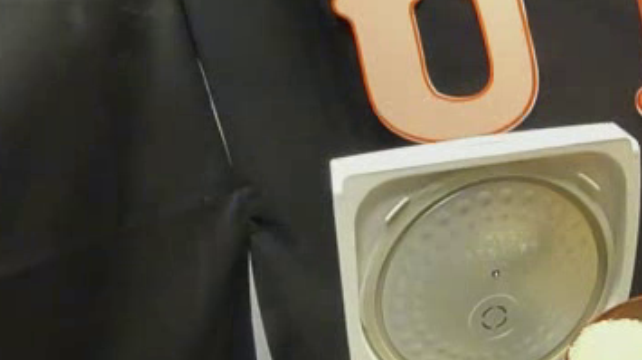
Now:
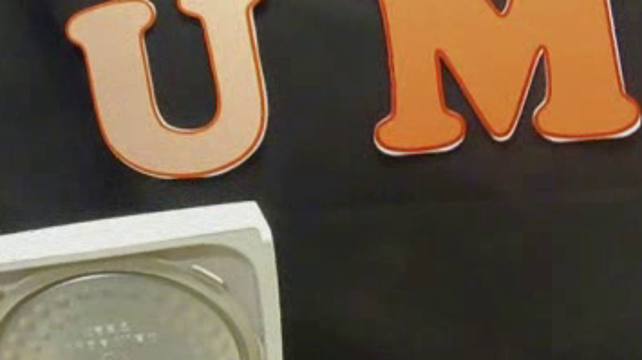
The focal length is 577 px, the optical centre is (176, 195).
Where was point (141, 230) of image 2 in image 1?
[530, 141]
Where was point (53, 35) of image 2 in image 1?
[315, 9]
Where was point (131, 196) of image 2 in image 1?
hidden
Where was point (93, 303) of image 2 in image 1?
[493, 211]
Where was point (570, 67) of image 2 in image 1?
out of view
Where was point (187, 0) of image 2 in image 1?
out of view
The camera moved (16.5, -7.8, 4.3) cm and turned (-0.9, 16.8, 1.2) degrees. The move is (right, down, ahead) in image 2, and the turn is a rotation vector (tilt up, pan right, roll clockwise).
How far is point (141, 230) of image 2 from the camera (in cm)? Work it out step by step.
Same point in image 1: (530, 141)
Lens distortion: too large to triangulate
Depth by eye ≈ 35.6 cm
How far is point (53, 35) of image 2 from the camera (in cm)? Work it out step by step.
Same point in image 1: (315, 9)
Lens distortion: too large to triangulate
Depth by eye ≈ 90.6 cm
